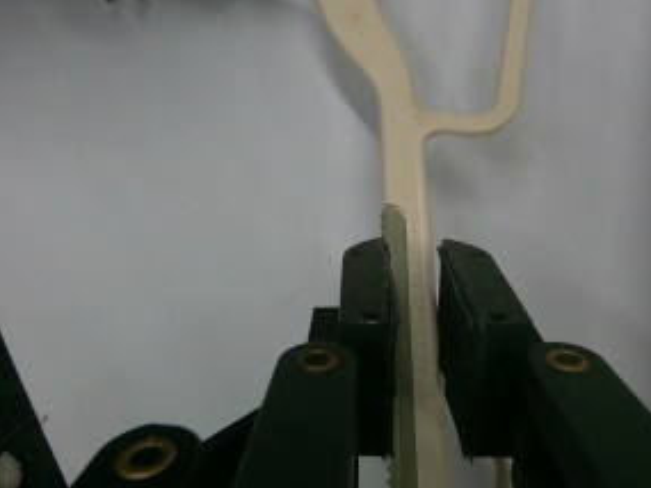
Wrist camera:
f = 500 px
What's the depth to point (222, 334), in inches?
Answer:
Somewhere near 5 in.
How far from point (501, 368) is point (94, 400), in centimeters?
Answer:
Roughly 11 cm in a straight line.
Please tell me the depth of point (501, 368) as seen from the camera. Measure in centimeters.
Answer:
That's 7 cm.
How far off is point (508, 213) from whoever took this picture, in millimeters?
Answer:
Around 130 mm.
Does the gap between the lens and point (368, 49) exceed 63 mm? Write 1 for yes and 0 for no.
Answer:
1
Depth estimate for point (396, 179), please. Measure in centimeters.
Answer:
About 10 cm.
